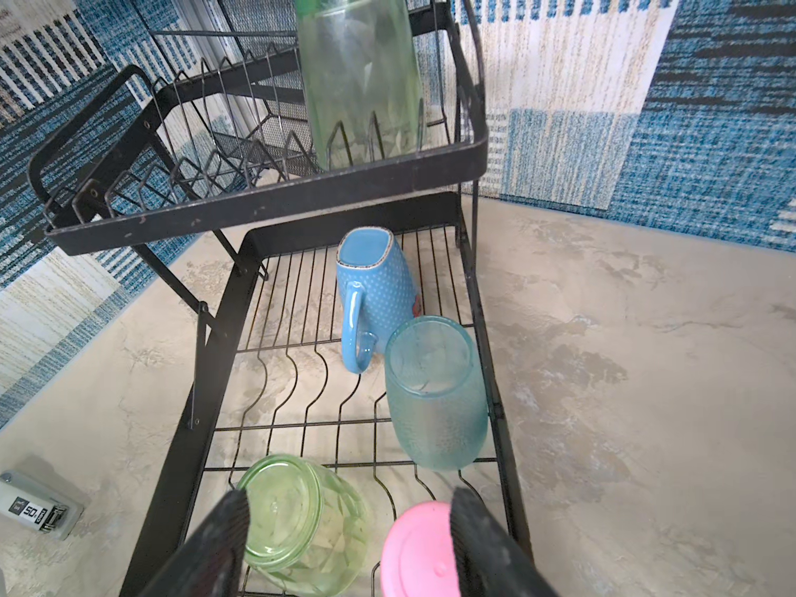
Input: Adding atmospheric haze in post, where far objects fade toward gray, which of the opaque pink tumbler or the blue mug would fade more toward gray?
Output: the blue mug
Input: A helper must lay a rope straight from the camera to one object. Which requires the shortest rope, the opaque pink tumbler or the blue mug?
Output: the opaque pink tumbler
